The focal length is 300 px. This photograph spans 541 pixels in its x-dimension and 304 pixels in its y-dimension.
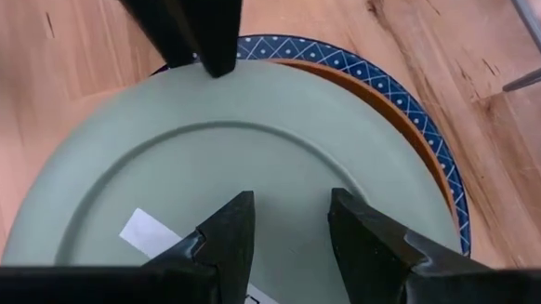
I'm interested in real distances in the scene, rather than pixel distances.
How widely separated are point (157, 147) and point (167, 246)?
3.5 cm

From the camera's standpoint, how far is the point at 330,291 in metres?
0.105

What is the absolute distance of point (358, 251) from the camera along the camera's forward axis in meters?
0.081

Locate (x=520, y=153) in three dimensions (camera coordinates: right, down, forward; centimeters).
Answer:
(17.4, 0.1, 20.8)

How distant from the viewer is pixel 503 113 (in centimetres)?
21.3

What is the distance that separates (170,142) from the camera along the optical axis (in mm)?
109

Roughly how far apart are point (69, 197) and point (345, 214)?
0.304 feet

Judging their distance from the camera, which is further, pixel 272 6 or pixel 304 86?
pixel 272 6

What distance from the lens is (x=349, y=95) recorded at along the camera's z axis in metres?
0.115

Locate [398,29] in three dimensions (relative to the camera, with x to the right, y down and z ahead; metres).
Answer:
(0.093, -0.090, 0.218)

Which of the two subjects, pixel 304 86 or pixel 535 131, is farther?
pixel 535 131

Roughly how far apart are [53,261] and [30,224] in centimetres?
1.6

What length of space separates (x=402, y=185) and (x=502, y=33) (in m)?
0.205

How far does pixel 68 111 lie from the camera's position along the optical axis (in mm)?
181

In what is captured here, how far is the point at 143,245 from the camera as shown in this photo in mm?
103

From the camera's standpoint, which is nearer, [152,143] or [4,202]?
[152,143]

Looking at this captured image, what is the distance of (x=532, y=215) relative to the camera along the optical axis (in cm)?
20.0

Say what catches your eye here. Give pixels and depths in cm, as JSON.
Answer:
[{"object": "pale green bowl", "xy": [240, 144], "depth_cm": 10.9}]
